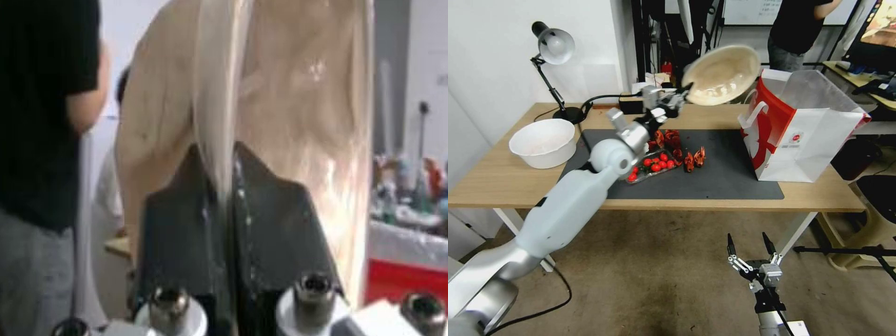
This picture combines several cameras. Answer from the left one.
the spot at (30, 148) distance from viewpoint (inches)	54.7
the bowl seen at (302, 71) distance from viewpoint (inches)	8.1
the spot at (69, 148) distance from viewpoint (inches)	57.2
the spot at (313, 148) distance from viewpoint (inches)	8.4
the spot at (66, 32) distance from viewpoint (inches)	53.0
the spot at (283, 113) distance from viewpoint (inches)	8.1
